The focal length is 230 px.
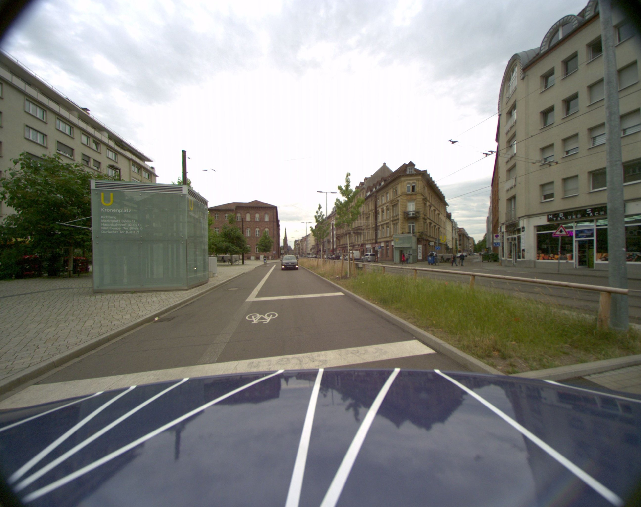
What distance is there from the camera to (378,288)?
7.52 metres

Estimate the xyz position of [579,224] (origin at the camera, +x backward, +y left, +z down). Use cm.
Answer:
(-1652, -1892, -234)

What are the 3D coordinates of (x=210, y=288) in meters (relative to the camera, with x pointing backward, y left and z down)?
(-10.87, 5.37, 1.58)

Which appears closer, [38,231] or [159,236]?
[159,236]

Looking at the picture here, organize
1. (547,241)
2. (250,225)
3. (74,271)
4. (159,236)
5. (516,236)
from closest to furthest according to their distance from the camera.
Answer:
(159,236)
(74,271)
(547,241)
(516,236)
(250,225)

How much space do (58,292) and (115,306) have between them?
5.90 metres

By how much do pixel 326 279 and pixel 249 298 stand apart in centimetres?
563

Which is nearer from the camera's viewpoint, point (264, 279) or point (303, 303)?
point (303, 303)

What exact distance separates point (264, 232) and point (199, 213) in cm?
4694

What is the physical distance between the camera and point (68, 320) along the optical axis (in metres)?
5.85

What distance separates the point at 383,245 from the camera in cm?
4824

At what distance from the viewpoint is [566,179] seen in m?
16.7

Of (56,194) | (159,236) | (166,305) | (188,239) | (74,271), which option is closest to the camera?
(166,305)

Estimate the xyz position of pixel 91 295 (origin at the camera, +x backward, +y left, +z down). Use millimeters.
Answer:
(-8741, 8925, 1538)

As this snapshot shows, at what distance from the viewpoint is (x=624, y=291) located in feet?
10.6

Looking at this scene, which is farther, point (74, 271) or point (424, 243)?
point (424, 243)

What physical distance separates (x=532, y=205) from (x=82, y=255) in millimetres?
37186

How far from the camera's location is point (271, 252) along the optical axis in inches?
2790

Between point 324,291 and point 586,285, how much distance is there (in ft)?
39.9

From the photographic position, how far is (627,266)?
327 centimetres

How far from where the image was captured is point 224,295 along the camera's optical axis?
9.41 meters

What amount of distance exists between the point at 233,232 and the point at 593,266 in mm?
36940

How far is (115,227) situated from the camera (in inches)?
347
